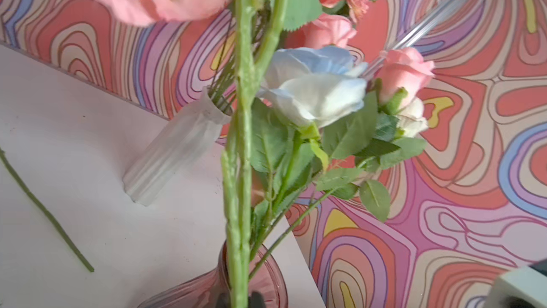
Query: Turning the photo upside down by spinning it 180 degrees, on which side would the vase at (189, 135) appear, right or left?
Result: right
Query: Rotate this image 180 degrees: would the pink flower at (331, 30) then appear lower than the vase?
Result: yes
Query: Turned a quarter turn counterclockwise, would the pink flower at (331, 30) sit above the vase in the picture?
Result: yes
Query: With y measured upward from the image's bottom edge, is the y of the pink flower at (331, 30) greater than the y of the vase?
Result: yes
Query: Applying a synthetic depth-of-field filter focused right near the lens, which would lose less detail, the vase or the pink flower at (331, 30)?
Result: the pink flower
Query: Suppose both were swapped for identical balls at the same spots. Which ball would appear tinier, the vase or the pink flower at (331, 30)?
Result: the vase
